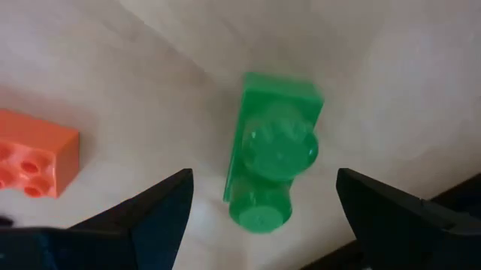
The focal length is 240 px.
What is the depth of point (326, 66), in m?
0.104
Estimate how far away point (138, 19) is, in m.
0.097
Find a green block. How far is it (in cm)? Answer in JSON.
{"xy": [272, 150], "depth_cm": 8.6}
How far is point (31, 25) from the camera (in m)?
0.101
